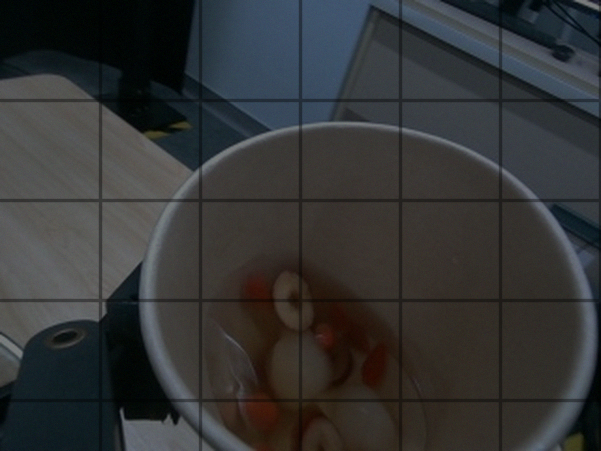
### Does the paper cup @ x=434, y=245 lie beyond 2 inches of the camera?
yes

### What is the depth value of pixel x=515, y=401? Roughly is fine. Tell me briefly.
I'd say 3 inches.

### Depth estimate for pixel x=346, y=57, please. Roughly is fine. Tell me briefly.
56 inches or so.

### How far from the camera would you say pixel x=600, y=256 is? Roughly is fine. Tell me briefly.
Looks like 48 inches.

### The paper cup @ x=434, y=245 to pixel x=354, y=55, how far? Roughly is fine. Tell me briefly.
Roughly 56 inches in a straight line.

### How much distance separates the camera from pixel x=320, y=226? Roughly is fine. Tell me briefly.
I'd say 5 inches.

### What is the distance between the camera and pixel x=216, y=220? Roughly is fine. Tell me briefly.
I'd say 4 inches.

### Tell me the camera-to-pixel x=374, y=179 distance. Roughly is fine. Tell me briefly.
4 inches, roughly.

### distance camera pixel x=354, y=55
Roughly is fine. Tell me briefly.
Approximately 55 inches.

